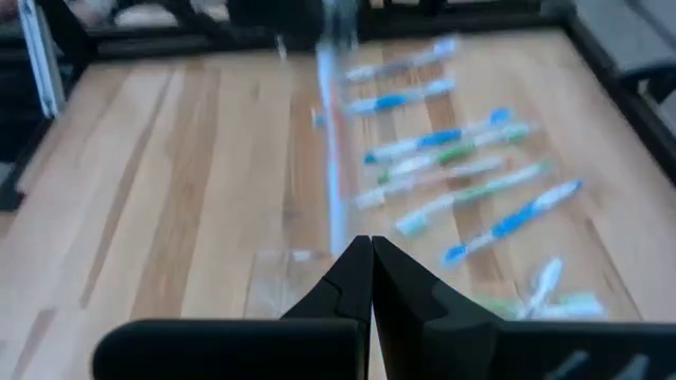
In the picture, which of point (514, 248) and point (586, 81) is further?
point (586, 81)

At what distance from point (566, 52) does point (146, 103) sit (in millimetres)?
580

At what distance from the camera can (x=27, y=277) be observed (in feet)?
1.074

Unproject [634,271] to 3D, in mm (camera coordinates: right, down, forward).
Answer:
(261, 71, 299)

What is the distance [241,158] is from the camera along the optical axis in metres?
0.396

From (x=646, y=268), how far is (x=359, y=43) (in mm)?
425

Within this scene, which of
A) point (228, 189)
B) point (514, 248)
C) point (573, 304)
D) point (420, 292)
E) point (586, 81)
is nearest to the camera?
point (420, 292)

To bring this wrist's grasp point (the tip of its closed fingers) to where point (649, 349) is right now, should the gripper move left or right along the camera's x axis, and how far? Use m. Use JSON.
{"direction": "right", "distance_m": 0.021}

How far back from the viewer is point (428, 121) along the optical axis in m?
0.411

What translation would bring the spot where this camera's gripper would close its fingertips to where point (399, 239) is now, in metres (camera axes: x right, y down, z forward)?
(0.048, 0.028, 0.219)

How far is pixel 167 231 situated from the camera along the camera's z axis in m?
0.348

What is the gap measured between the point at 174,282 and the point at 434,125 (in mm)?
326

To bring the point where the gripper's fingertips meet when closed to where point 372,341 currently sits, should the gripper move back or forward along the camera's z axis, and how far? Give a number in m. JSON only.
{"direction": "forward", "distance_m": 0.170}

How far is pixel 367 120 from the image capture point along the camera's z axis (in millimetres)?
418

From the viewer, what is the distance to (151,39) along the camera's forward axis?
51.7cm

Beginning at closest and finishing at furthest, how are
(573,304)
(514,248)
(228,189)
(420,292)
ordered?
(420,292) → (573,304) → (514,248) → (228,189)

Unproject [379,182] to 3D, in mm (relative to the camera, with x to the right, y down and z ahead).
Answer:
(44, -10, 366)

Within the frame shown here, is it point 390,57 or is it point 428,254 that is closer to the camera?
point 428,254

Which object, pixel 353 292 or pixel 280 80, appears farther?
pixel 280 80

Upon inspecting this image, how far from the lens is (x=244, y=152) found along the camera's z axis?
40.1 centimetres

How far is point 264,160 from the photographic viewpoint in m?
0.392

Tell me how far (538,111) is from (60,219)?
555 mm

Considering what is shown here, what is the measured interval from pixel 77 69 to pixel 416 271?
622mm

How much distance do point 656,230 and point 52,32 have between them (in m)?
0.747

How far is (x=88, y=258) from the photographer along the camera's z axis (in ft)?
1.101

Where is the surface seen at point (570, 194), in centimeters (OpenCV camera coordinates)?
(23.6, 0.4, 34.4)

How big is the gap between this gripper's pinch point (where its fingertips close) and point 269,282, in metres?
0.225
